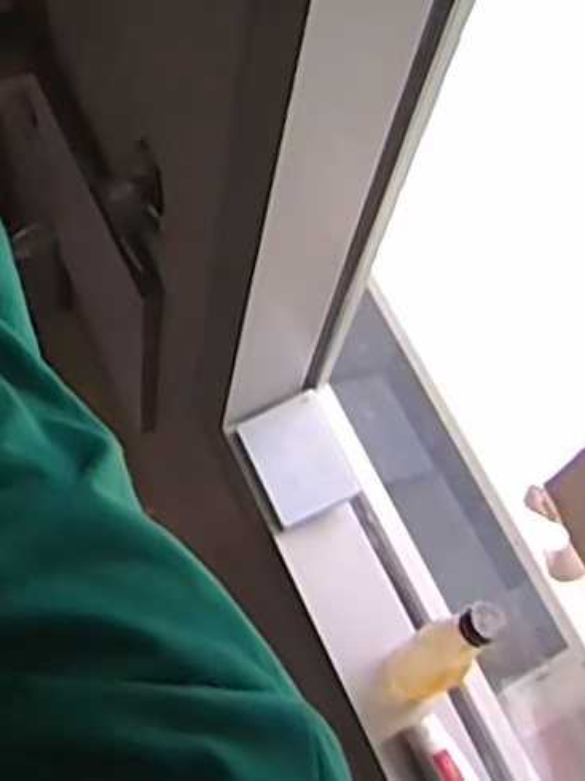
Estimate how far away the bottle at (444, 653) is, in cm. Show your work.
Edge pixels: (386, 697), (505, 612)
Physical size ≈ 12.3 cm
Apparent size = √((505 − 386)² + (697 − 612)²) = 146 px
Focal length ≈ 1030 px
Distance from the camera = focal length × physical size ÷ apparent size = 1030 × 12.3 ÷ 146 = 86.8 cm
